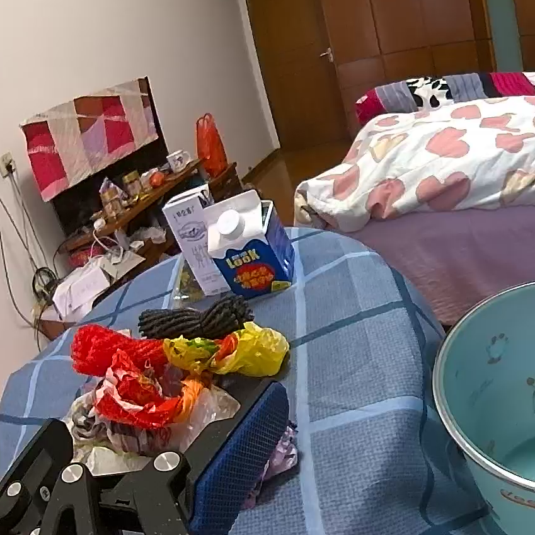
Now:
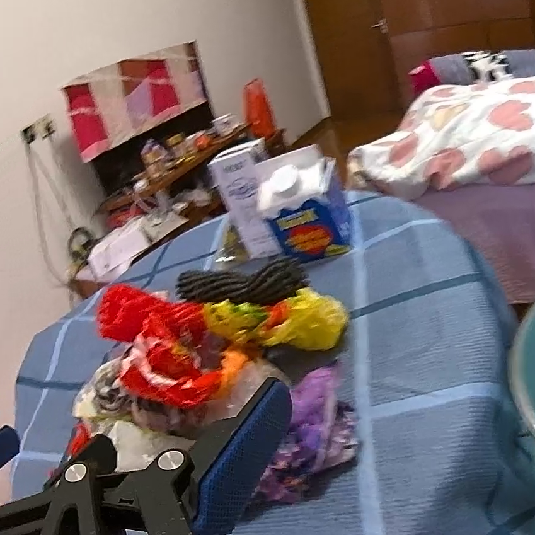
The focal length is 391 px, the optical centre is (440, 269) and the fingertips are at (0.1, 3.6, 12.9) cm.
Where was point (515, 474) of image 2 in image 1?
[452, 480]
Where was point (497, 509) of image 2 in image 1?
[433, 510]
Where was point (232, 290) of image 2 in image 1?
[187, 326]
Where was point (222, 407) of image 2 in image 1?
[184, 429]
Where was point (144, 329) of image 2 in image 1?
[113, 363]
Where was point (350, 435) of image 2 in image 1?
[291, 445]
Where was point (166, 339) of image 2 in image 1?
[133, 371]
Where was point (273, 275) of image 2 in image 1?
[221, 311]
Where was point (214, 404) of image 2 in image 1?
[177, 427]
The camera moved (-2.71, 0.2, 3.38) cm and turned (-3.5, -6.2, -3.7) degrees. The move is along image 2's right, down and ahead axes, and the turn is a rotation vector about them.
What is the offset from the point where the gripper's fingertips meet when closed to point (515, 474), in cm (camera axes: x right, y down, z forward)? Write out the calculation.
Same point in image 1: (452, 480)
Lens distortion: too large to triangulate
Depth by eye: about 24.6 cm
Right of the camera: about 5.3 cm
Down from the camera: about 14.5 cm
From the fingertips = (right, down, depth) - fingertips = (5.3, 14.5, 24.6) - (0.1, 3.6, 12.9) = (5.2, 10.9, 11.7) cm
If I closed now, would that point be between the fingertips? no
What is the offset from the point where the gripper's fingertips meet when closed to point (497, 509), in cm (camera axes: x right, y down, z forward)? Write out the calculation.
Same point in image 1: (433, 510)
Lens distortion: too large to triangulate
Depth by eye: about 23.0 cm
Right of the camera: about 3.9 cm
Down from the camera: about 16.6 cm
From the fingertips = (right, down, depth) - fingertips = (3.9, 16.6, 23.0) - (0.1, 3.6, 12.9) = (3.8, 13.0, 10.1) cm
If I closed now, would that point be between the fingertips? no
